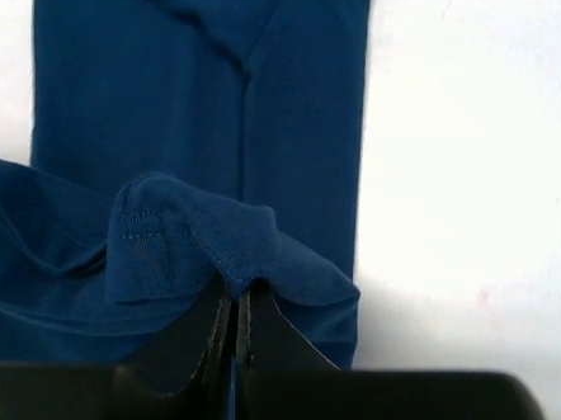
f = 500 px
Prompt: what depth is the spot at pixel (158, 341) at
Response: 8.8 centimetres

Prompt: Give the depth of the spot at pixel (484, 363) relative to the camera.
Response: 23.7 centimetres

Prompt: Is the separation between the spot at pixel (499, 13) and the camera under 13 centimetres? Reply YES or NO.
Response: NO

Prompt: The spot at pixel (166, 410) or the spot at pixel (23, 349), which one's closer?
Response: the spot at pixel (166, 410)

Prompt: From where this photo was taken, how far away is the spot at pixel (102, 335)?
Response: 16.3 centimetres

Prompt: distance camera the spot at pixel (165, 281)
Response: 14.4 centimetres

